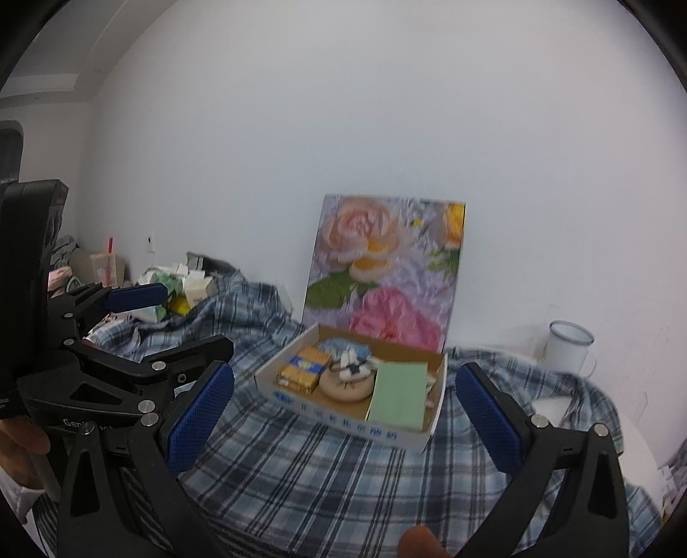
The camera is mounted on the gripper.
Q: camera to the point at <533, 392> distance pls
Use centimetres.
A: 32.5 centimetres
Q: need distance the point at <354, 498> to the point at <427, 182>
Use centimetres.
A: 54.6 centimetres
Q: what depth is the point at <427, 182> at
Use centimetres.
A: 49.8 centimetres
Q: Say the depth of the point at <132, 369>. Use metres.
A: 0.088 metres
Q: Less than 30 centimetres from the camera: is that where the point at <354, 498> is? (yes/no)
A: yes
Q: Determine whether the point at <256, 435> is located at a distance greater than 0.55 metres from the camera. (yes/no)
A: no
